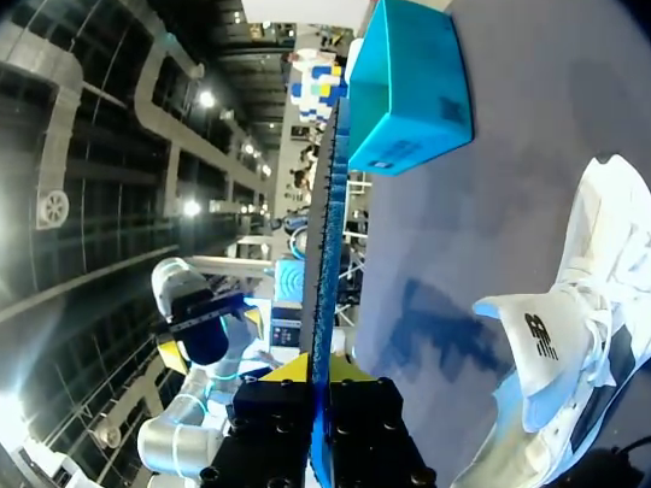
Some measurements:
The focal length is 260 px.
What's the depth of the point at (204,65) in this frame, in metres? The camera is 5.436 metres from the point at (204,65).
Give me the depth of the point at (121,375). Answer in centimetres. I'd estimate 365.0 centimetres.
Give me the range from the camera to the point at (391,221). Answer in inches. Close to 26.6 inches.
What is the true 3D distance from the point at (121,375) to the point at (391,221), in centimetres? They're about 625.1 centimetres apart.
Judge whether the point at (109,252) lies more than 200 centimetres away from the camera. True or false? true
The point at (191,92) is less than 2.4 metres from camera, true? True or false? false
